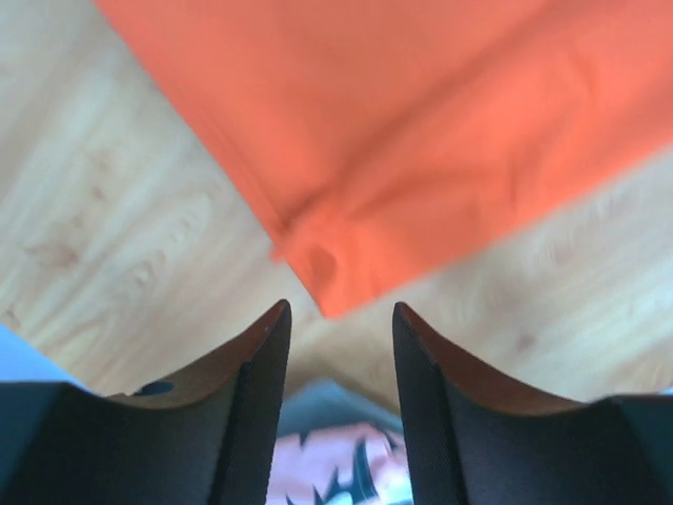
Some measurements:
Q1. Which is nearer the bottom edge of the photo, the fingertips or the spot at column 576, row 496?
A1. the spot at column 576, row 496

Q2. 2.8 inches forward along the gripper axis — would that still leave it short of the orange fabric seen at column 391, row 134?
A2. yes

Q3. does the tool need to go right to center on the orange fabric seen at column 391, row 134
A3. yes

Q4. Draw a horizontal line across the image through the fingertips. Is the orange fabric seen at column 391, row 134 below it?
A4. no

